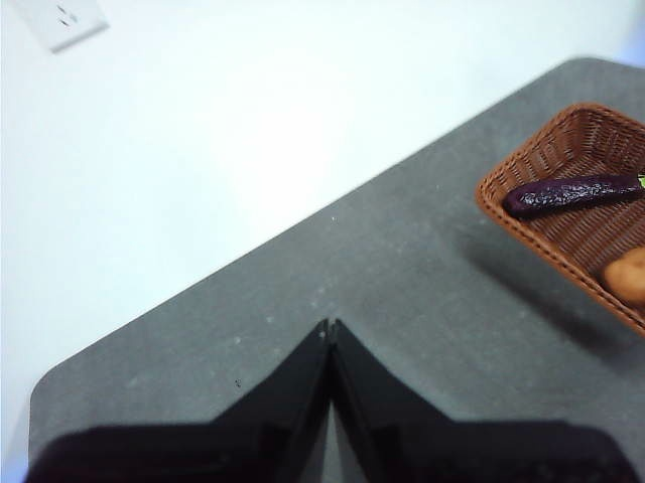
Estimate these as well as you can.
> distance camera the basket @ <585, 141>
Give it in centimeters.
About 63.1 centimeters.
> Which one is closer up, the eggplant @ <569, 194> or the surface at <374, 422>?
The surface at <374, 422>.
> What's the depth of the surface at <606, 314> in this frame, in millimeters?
About 612 millimeters.
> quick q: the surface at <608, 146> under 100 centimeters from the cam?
Yes.
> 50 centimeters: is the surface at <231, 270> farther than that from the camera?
Yes.
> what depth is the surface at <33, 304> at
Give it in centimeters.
About 78.1 centimeters.
